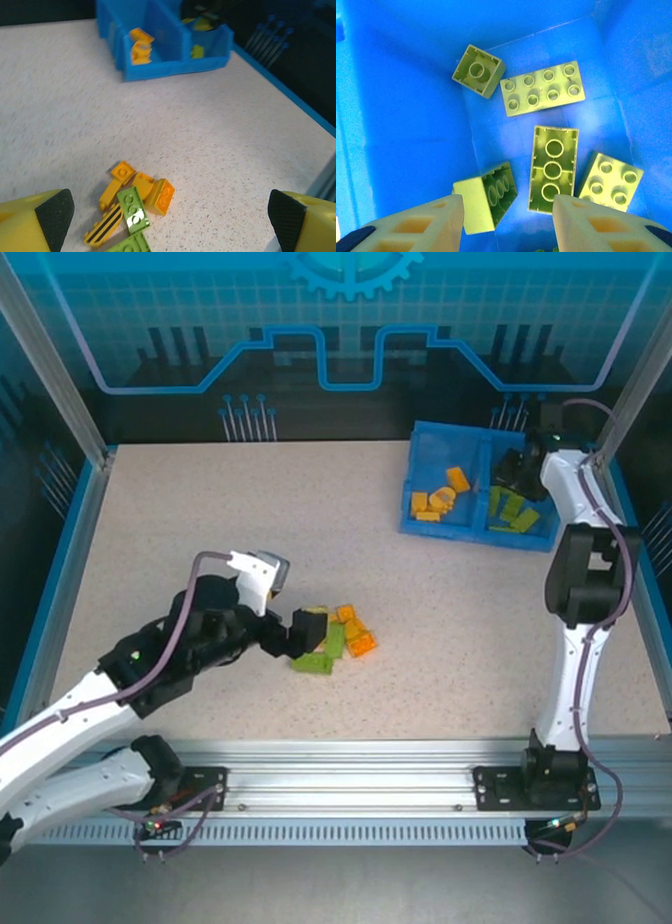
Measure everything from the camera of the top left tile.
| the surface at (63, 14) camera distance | 55.3 cm |
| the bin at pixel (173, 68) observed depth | 49.7 cm |
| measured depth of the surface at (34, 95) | 39.6 cm |
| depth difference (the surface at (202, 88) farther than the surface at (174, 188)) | 19.0 cm |
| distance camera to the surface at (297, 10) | 59.7 cm |
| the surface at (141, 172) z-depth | 35.3 cm |
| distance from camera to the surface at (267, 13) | 66.1 cm |
